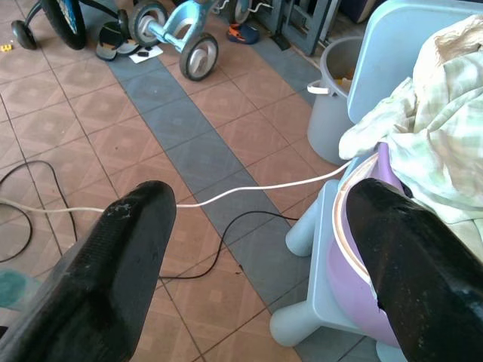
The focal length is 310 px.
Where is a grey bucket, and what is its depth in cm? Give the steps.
Location: (329, 122)
Opposite edges: (324, 158), (337, 40)
Span in the image = sqrt((337 - 324)**2 + (158 - 40)**2) = 119 px
True span ~ 36.4 cm
Distance = focal length * true span / span in the image = 310 * 36.4 / 119 = 94.8 cm
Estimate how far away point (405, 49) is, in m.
0.396
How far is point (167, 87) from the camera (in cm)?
115.9
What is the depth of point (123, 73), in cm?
117.6
